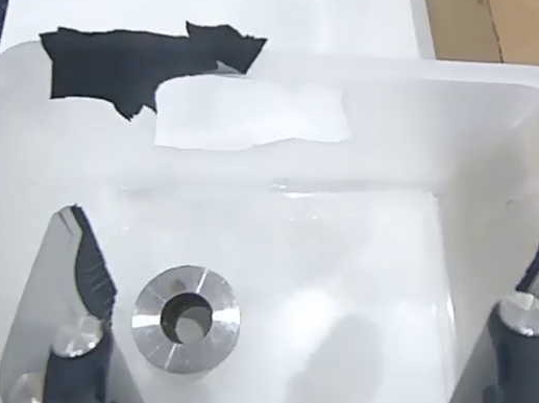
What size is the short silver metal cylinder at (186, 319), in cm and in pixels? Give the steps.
Actual size ≈ 3.8 cm
Edge pixels: (131, 319), (240, 319)
Size in the image = 240 − 131 = 109 px
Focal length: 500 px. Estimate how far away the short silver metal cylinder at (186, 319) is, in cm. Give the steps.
Distance from the camera = focal length × actual size ÷ size in the image = 500 × 3.8 ÷ 109 = 17.4 cm
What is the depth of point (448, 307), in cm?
24.5
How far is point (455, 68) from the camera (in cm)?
17.3
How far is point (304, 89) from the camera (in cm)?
17.4
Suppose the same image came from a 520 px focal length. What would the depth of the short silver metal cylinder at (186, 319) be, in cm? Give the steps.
Distance from the camera = focal length × actual size ÷ size in the image = 520 × 3.8 ÷ 109 = 18.1 cm
